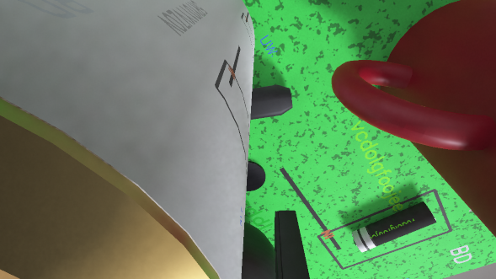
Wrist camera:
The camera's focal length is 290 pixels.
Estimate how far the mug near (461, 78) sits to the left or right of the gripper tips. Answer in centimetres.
Something like 7.1 centimetres right.
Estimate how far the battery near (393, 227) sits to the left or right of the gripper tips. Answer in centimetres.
Something like 9.2 centimetres right.
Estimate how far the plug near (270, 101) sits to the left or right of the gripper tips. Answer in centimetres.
Something like 1.2 centimetres right.
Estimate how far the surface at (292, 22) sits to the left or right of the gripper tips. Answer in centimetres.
Something like 2.1 centimetres right.
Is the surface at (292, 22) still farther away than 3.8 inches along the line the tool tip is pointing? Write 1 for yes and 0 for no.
0
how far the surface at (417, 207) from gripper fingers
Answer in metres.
Approximately 0.123 metres.
